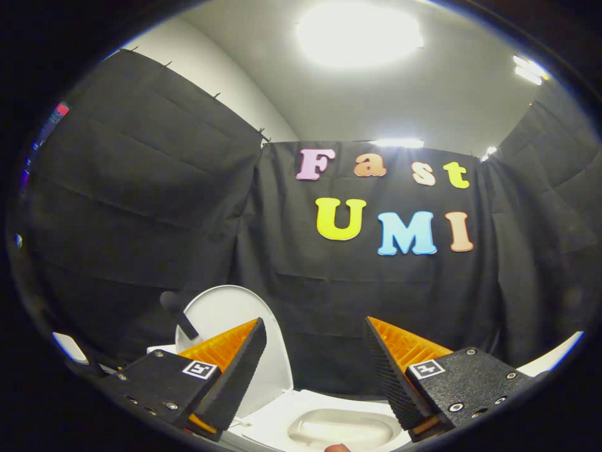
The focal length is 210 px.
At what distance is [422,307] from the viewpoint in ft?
2.87

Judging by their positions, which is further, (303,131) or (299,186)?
(303,131)

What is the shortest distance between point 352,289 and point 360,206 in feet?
1.87

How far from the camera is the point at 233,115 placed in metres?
1.26

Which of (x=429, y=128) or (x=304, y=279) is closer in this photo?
(x=304, y=279)

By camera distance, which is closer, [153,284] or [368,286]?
[153,284]

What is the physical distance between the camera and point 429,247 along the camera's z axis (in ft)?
3.24

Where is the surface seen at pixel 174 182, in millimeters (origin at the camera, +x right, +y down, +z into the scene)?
(-631, -248, 863)

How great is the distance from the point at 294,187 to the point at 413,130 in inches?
81.13

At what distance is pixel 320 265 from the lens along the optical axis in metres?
1.10

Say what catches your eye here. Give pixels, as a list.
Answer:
- dark rod-like handle (180,314)
- open bowl (342,427)
- white seat (283,414)
- white toilet lid (239,314)

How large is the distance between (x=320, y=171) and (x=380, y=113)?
157.4 cm

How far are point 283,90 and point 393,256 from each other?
2406 mm

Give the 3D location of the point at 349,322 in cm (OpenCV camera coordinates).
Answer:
(24.5, 58.2, 94.3)

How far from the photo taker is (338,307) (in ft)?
3.25

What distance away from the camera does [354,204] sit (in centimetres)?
123.2

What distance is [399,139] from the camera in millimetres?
2399

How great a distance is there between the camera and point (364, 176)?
130.0 cm
